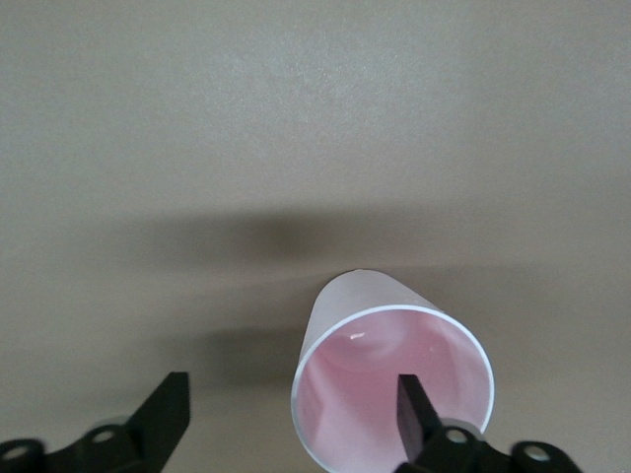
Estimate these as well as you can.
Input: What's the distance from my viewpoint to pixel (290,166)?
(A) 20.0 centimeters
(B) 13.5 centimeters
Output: (A) 20.0 centimeters
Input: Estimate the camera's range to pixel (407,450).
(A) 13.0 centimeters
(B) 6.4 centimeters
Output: (A) 13.0 centimeters
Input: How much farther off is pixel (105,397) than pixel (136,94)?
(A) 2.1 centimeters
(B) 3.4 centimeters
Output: (B) 3.4 centimeters
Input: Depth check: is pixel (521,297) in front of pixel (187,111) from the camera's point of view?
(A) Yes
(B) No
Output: (B) No
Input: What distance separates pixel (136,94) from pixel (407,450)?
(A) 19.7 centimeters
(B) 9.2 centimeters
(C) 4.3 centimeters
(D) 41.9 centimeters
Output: (A) 19.7 centimeters
